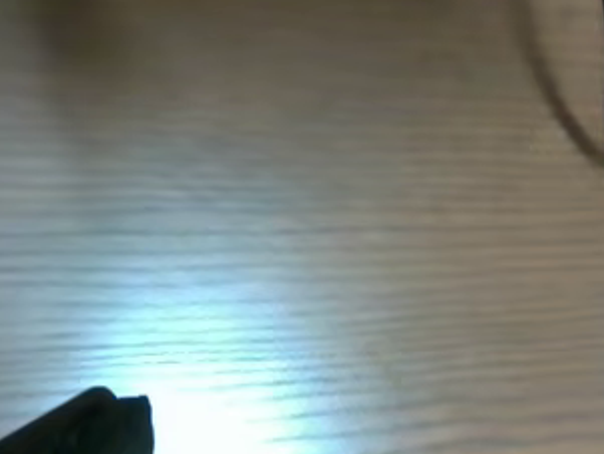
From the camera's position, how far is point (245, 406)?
19.2 centimetres

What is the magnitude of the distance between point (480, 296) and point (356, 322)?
0.133ft

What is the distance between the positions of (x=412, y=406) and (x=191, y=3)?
0.133 meters

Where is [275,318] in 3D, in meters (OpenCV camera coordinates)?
(-0.006, 0.025, 0.187)

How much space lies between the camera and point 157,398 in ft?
0.611

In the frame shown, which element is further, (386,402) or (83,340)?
(386,402)

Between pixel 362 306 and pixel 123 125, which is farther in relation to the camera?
pixel 362 306

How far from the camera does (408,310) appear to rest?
19.6 centimetres

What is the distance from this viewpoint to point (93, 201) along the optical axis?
17.0cm

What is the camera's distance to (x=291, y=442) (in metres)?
0.198

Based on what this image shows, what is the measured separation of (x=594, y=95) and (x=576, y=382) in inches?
3.88

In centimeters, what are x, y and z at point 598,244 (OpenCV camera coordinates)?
(9.9, 0.6, 20.5)

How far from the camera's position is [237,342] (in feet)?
0.614

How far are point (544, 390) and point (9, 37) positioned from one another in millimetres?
187

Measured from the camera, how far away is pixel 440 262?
194 mm

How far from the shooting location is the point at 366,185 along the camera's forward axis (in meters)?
0.184

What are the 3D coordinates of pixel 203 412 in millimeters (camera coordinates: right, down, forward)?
(-26, 51, 190)

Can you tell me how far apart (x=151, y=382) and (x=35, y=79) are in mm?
82

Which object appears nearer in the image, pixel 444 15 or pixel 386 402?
pixel 444 15

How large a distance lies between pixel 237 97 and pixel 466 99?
65 millimetres

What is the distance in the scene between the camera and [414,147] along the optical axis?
18.4 cm
